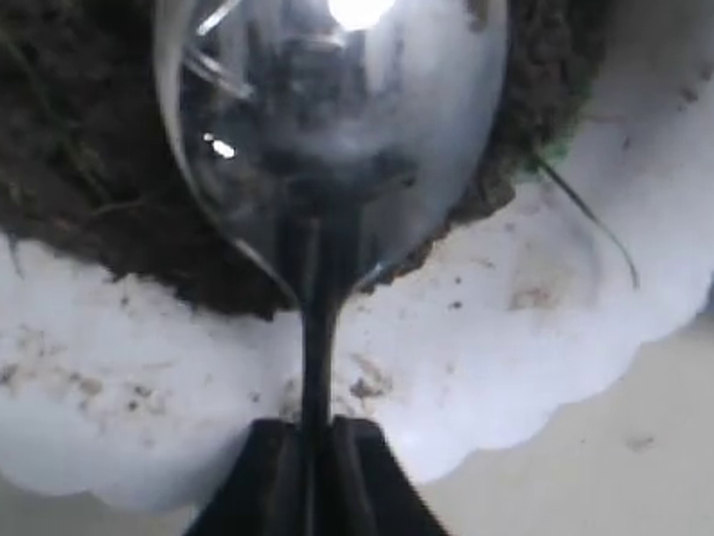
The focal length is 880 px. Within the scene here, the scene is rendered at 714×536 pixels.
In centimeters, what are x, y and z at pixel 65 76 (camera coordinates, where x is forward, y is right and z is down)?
(11.7, -3.9, -2.6)

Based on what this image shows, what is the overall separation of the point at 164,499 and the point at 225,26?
62mm

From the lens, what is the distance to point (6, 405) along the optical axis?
0.108 metres

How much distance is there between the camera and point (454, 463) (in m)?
0.127

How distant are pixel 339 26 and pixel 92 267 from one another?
0.179 feet

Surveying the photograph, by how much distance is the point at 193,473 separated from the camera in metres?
0.118

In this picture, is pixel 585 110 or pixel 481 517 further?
pixel 481 517

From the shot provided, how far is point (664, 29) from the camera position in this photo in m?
0.119

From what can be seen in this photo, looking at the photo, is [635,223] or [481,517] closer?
[635,223]

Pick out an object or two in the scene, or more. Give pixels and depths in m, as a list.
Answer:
- silver spoon [331,53]: 0.100 m

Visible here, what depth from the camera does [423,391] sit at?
12.9 centimetres

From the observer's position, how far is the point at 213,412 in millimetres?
123

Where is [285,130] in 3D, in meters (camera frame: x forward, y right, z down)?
(0.102, -0.008, -0.016)

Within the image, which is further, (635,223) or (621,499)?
(621,499)

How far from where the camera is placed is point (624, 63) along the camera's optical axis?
126 millimetres

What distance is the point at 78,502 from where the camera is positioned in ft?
0.774

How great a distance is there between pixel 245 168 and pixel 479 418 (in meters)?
0.050

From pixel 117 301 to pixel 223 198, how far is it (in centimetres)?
3.2
